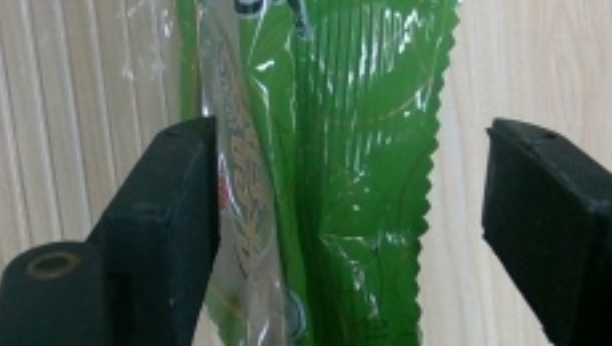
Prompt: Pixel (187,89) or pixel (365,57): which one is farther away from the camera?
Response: It would be pixel (187,89).

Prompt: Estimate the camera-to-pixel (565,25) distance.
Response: The camera is 27.1 cm from pixel (565,25).

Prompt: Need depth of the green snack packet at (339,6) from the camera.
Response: 6.9 cm, roughly.

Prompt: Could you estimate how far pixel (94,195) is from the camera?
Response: It's 20.6 cm away.

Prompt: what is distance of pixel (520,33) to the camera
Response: 26.2 cm, roughly.

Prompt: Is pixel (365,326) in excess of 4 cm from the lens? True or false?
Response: true

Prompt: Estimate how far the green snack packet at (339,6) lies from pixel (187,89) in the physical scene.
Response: About 14.3 cm, straight-line.

